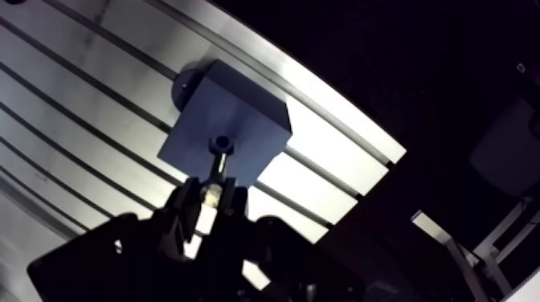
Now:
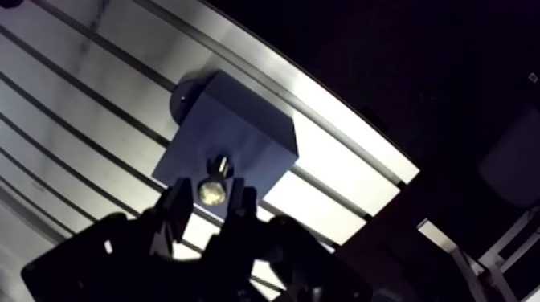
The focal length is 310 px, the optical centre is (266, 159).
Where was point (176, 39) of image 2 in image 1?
[176, 31]
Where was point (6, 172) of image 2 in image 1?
[9, 163]
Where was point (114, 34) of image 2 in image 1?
[118, 26]
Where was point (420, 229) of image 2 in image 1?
[414, 221]
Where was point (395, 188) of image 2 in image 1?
[384, 168]
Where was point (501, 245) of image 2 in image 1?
[495, 236]
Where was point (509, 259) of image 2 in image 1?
[503, 250]
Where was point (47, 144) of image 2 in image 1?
[50, 134]
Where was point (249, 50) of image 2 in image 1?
[244, 39]
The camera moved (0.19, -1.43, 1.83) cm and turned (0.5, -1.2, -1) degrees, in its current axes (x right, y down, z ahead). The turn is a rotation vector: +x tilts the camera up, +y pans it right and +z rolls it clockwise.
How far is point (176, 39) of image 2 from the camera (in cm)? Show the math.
In image 1: (176, 31)
Lens distortion: too large to triangulate
Depth ≈ 22.9 cm
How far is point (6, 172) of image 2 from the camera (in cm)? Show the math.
In image 1: (9, 163)
Lens distortion: too large to triangulate
Depth ≈ 29.8 cm
